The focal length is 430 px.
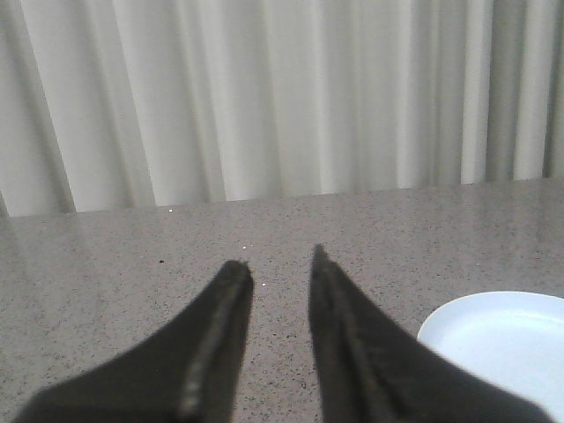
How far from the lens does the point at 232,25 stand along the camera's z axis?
682 millimetres

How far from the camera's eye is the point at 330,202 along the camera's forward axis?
732mm

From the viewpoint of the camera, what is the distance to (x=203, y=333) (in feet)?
0.260

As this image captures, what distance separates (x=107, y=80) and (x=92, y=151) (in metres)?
0.131

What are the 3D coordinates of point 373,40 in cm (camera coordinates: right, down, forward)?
(14.3, -24.0, 68.8)

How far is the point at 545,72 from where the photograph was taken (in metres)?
0.673

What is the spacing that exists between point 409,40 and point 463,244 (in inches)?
12.65

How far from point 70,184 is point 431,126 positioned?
0.650 metres

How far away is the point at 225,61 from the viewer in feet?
2.287

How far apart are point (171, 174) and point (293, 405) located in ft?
1.732

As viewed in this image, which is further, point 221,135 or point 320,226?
point 221,135

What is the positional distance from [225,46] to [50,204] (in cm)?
46.4

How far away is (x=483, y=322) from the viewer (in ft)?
1.342

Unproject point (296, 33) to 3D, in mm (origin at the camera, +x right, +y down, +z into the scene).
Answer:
(22, -252, 690)

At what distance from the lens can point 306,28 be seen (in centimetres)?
68.3

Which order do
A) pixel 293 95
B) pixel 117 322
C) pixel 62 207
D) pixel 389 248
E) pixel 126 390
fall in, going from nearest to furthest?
pixel 126 390, pixel 117 322, pixel 389 248, pixel 293 95, pixel 62 207

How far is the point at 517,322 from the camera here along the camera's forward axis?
16.00 inches

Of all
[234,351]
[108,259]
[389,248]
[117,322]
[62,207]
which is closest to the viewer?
[234,351]

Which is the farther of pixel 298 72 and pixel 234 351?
pixel 298 72

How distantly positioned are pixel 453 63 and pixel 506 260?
33.7 cm

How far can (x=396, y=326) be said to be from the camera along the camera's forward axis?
0.086 m

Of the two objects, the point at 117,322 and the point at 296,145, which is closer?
the point at 117,322

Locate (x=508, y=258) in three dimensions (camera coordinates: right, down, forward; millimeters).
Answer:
(263, 78, 507)
